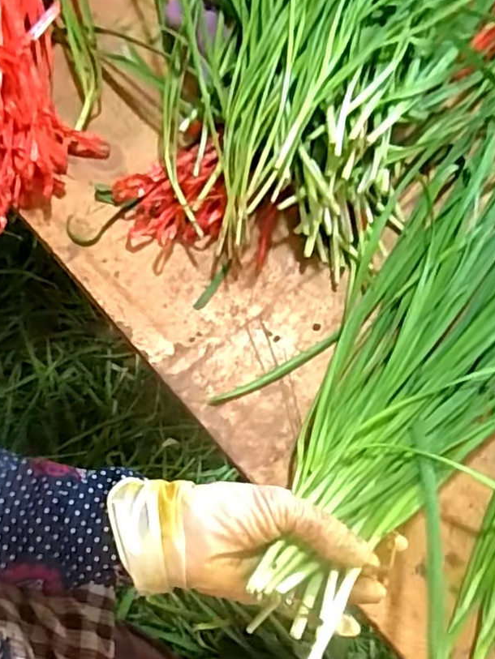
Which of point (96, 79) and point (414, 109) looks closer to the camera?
point (414, 109)

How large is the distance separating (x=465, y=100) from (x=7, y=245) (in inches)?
31.22

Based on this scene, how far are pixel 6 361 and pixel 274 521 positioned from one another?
768mm

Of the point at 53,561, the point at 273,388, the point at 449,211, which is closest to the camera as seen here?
the point at 53,561

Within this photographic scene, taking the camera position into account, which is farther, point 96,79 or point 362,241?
point 96,79

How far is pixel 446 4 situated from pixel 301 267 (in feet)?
0.641

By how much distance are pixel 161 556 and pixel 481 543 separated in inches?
8.53

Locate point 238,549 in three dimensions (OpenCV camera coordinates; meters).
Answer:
(-0.006, 0.123, 0.307)

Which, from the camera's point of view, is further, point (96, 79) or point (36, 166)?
point (96, 79)

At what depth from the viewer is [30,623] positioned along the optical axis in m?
0.414

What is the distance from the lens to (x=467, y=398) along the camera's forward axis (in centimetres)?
39.5

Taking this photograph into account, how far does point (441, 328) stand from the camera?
42.4 cm

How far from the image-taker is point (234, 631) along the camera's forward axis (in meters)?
0.567

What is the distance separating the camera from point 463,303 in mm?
434

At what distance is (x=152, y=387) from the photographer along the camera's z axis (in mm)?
1037

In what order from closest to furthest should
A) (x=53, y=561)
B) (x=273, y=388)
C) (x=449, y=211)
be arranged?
(x=53, y=561) < (x=273, y=388) < (x=449, y=211)

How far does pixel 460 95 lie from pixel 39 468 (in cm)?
42.1

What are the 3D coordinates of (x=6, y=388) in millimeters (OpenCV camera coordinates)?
(-401, 105, 939)

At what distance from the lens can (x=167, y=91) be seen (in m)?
0.479

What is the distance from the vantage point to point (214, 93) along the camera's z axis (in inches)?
17.77

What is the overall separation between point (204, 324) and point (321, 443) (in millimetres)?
126

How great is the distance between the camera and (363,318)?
432 mm

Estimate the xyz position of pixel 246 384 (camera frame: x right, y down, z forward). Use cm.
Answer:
(-0.3, 4.4, 41.6)
